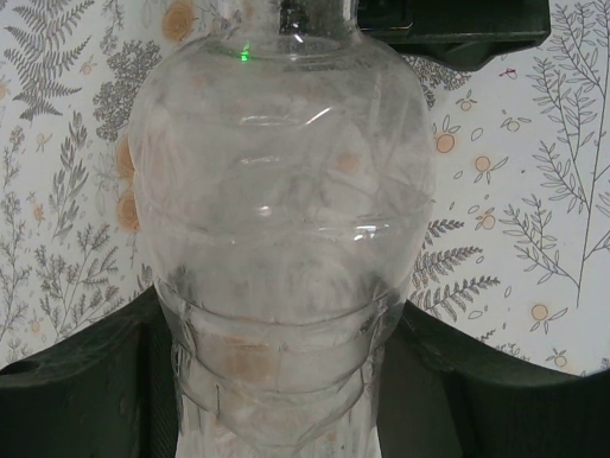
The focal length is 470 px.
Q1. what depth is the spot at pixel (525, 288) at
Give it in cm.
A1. 27.0 cm

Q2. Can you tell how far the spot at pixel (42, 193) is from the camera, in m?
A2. 0.380 m

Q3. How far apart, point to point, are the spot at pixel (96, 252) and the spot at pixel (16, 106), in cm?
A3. 15.8 cm

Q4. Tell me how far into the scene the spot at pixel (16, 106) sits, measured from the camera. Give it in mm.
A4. 391 mm

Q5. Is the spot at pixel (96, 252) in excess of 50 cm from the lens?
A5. No

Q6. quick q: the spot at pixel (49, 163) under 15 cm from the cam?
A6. No

